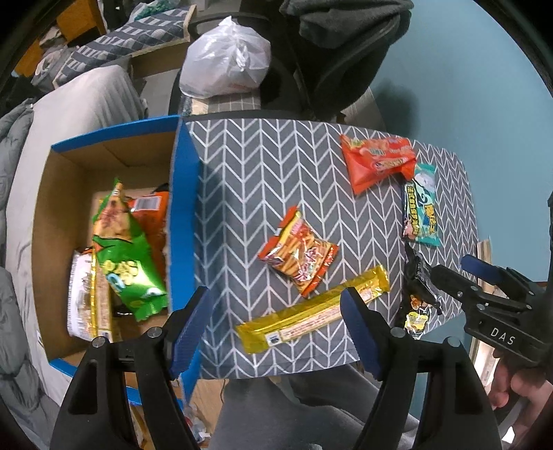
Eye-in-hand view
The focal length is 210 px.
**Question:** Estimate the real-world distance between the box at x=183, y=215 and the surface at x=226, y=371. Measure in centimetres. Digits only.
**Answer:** 21.7

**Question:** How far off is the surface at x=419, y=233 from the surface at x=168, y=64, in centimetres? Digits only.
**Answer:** 163.6

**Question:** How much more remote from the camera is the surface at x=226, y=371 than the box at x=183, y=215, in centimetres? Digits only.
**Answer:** 3.9

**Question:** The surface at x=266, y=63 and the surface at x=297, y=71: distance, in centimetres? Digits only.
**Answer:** 18.7

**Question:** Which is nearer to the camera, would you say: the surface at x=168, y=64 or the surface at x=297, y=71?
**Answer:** surface at x=297, y=71

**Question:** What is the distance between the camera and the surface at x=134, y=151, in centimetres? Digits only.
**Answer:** 21.8

